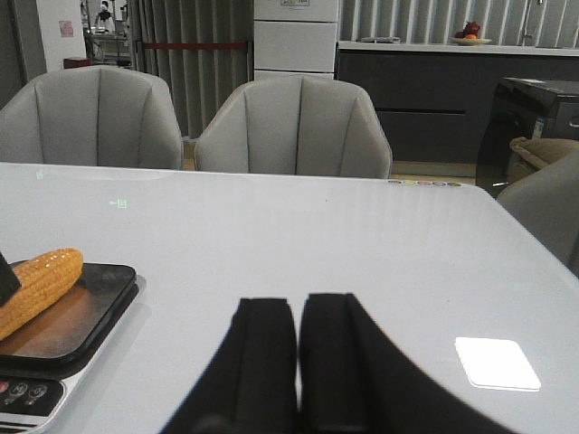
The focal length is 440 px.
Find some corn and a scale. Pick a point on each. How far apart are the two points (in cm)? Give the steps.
Corn: at (49, 275), depth ≈ 38.4 cm
Scale: at (47, 356), depth ≈ 33.6 cm
Difference across the image ≈ 5.9 cm
Depth difference = 38.4 − 33.6 = 4.8 cm
Distance = √(difference across the image² + depth difference²) = √(5.9² + 4.8²) = 7.6 cm
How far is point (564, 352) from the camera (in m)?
0.417
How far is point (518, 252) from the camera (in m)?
0.602
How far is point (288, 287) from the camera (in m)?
0.506
